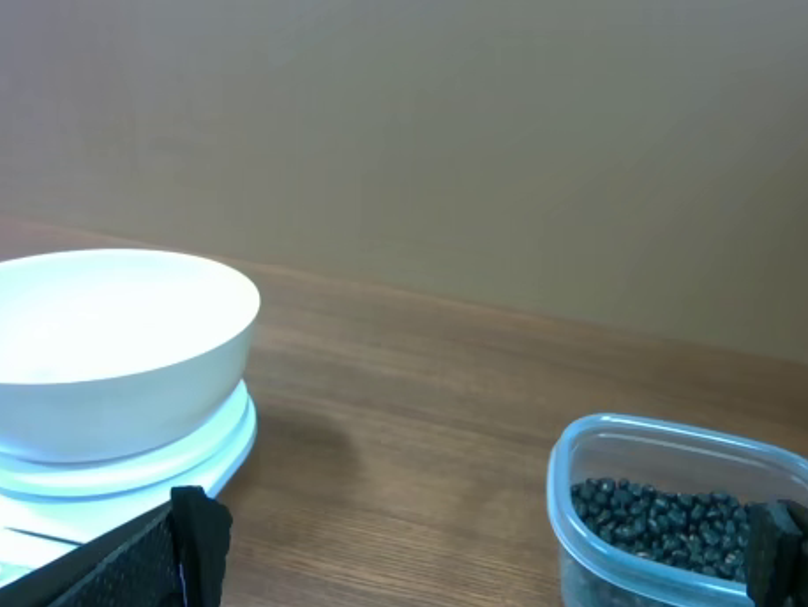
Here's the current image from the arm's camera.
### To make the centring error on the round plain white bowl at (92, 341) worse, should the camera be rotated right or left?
right

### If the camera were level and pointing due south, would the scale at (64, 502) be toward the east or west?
east

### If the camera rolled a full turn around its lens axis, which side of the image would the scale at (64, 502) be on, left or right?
left

